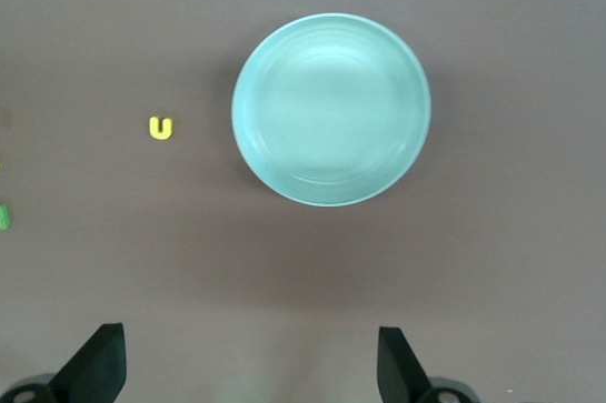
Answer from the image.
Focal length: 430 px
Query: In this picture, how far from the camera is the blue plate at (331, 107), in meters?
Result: 0.454 meters
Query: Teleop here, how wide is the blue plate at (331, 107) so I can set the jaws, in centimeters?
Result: 19.7 centimeters
